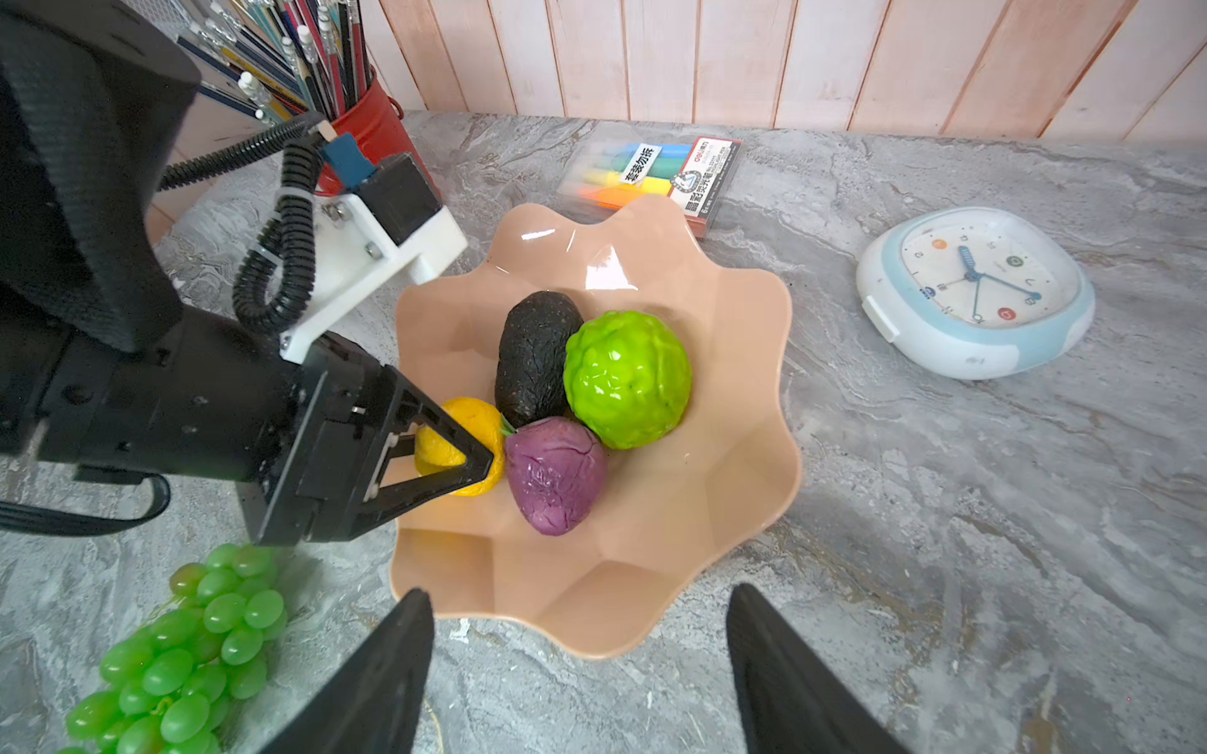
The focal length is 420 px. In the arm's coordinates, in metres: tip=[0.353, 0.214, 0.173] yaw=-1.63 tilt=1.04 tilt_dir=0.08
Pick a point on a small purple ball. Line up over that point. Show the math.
Small purple ball: pixel (555, 451)
Where the gripper would land: (621, 626)
Gap right in the picture ≈ -0.029 m
Gap up in the picture ≈ 0.074 m
Picture right, in the arm's axes = (cos(yaw), sin(yaw)) = (cos(-1.63), sin(-1.63)) = (-0.059, -0.998)
Picture up, in the arm's axes = (-sin(yaw), cos(yaw)) = (0.998, -0.059)
Move = gap right × picture right + gap up × picture up = -0.029 × (-0.059, -0.998) + 0.074 × (0.998, -0.059) = (0.076, 0.025) m
Goal = tip + move = (0.353, 0.214) + (0.076, 0.025) = (0.429, 0.239) m
Distance to move = √(0.076² + 0.025²) = 0.080 m
Already lined up (within 0.02 m)? 0.080 ≥ 0.02, so no
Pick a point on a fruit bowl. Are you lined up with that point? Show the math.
Fruit bowl: pixel (698, 491)
Where the gripper would land: (621, 626)
Gap right in the picture ≈ 0.040 m
Gap up in the picture ≈ 0.058 m
Picture right, in the arm's axes = (cos(yaw), sin(yaw)) = (cos(-1.63), sin(-1.63)) = (-0.059, -0.998)
Picture up, in the arm's axes = (-sin(yaw), cos(yaw)) = (0.998, -0.059)
Move = gap right × picture right + gap up × picture up = 0.040 × (-0.059, -0.998) + 0.058 × (0.998, -0.059) = (0.056, -0.043) m
Goal = tip + move = (0.353, 0.214) + (0.056, -0.043) = (0.409, 0.171) m
Distance to move = √(0.056² + (-0.043)²) = 0.071 m
Lined up (within 0.02 m)? 0.071 ≥ 0.02, so no
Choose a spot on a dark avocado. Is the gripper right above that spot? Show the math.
Dark avocado: pixel (542, 323)
Where the gripper would land: (621, 626)
Gap right in the picture ≈ -0.038 m
Gap up in the picture ≈ 0.151 m
Picture right, in the arm's axes = (cos(yaw), sin(yaw)) = (cos(-1.63), sin(-1.63)) = (-0.059, -0.998)
Picture up, in the arm's axes = (-sin(yaw), cos(yaw)) = (0.998, -0.059)
Move = gap right × picture right + gap up × picture up = -0.038 × (-0.059, -0.998) + 0.151 × (0.998, -0.059) = (0.153, 0.029) m
Goal = tip + move = (0.353, 0.214) + (0.153, 0.029) = (0.506, 0.243) m
Distance to move = √(0.153² + 0.029²) = 0.156 m
Lined up (within 0.02 m)? 0.156 ≥ 0.02, so no
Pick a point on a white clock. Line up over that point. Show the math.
White clock: pixel (974, 291)
Where the gripper would land: (621, 626)
Gap right in the picture ≈ 0.203 m
Gap up in the picture ≈ 0.147 m
Picture right, in the arm's axes = (cos(yaw), sin(yaw)) = (cos(-1.63), sin(-1.63)) = (-0.059, -0.998)
Picture up, in the arm's axes = (-sin(yaw), cos(yaw)) = (0.998, -0.059)
Move = gap right × picture right + gap up × picture up = 0.203 × (-0.059, -0.998) + 0.147 × (0.998, -0.059) = (0.135, -0.211) m
Goal = tip + move = (0.353, 0.214) + (0.135, -0.211) = (0.488, 0.003) m
Distance to move = √(0.135² + (-0.211)²) = 0.250 m
Already lined up (within 0.02 m)? 0.250 ≥ 0.02, so no
